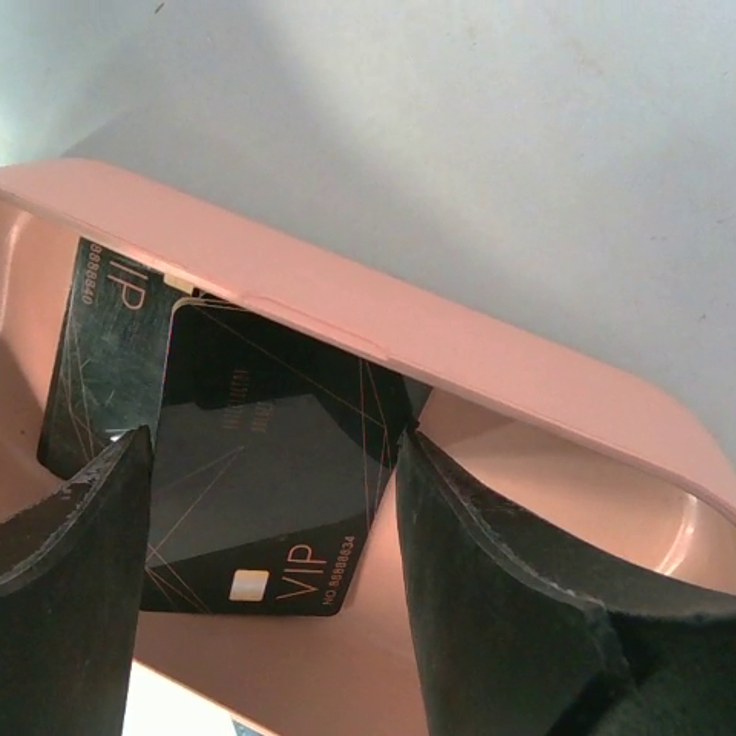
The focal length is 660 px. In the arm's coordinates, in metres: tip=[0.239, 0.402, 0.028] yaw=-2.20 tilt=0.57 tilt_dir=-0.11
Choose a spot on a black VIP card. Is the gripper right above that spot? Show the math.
Black VIP card: at (289, 414)
Where the gripper would land: (276, 443)
Offset right in the picture ≈ 0.004 m
Offset up in the picture ≈ 0.008 m
Picture right, in the arm's axes = (cos(yaw), sin(yaw)) = (cos(-2.20), sin(-2.20)) = (-0.589, -0.808)
Picture up, in the arm's axes = (-sin(yaw), cos(yaw)) = (0.808, -0.589)
Move = offset right × picture right + offset up × picture up = 0.004 × (-0.589, -0.808) + 0.008 × (0.808, -0.589) = (0.004, -0.008) m
New position = tip + move = (0.239, 0.402) + (0.004, -0.008) = (0.243, 0.394) m
Length of the move = √(0.004² + (-0.008)²) = 0.009 m
Lined up (within 0.02 m)? 0.009 < 0.02, so yes
